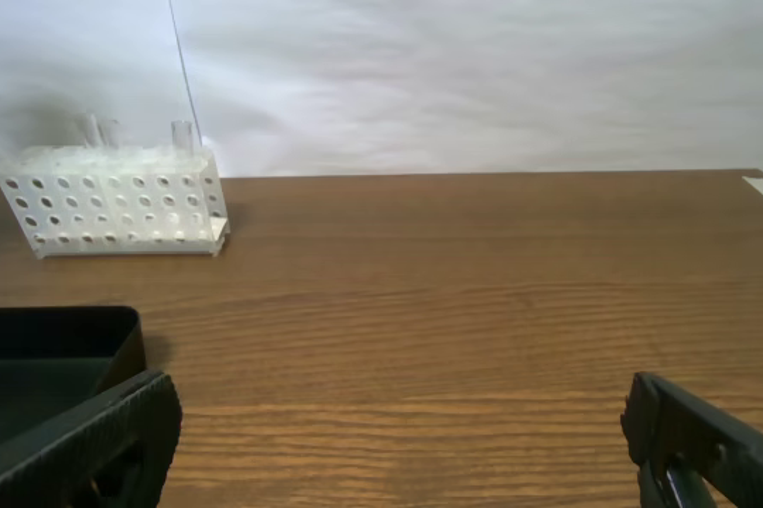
In the photo, the white perforated plastic test-tube rack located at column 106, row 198 is found to the left of the gripper.
